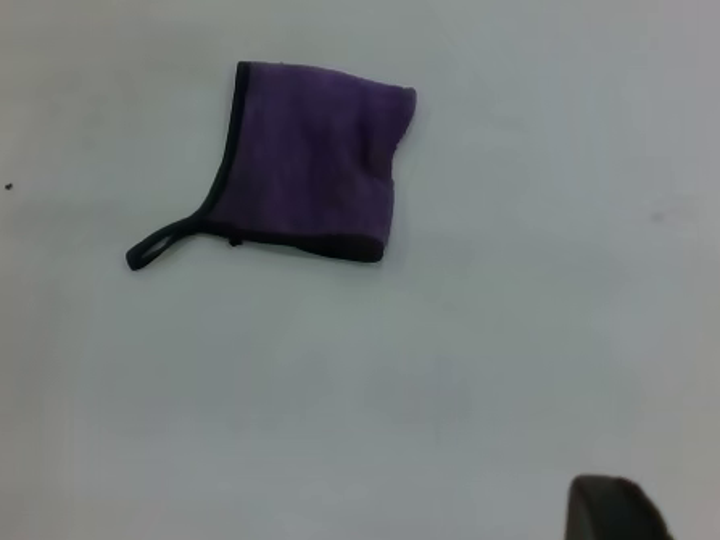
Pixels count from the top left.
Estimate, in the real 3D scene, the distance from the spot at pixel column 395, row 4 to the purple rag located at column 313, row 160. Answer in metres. Just about 0.152 metres.
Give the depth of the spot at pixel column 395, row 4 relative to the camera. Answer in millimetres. The camera is 664 millimetres from the spot at pixel column 395, row 4.
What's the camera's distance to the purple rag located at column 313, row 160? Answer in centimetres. 57.7 centimetres from the camera.
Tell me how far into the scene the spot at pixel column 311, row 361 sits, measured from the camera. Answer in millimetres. Somewhere near 526 millimetres.
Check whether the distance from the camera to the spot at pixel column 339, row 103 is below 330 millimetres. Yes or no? no
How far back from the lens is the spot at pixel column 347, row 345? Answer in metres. That's 0.532 metres.
